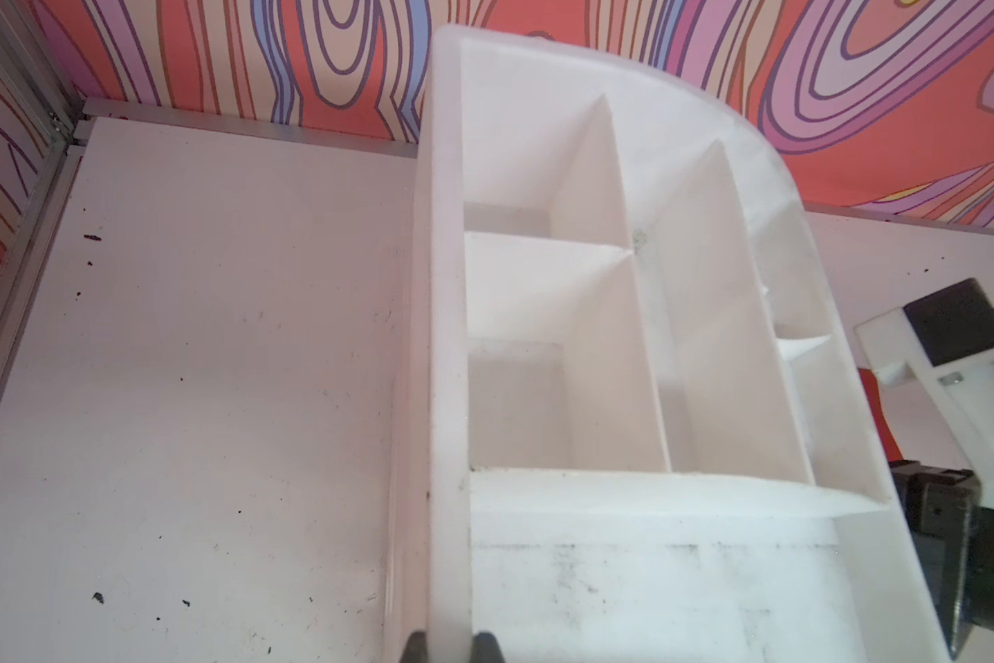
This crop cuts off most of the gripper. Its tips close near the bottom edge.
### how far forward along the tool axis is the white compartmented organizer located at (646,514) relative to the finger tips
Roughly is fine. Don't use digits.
Sixty-four millimetres

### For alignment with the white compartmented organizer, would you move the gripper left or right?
Right

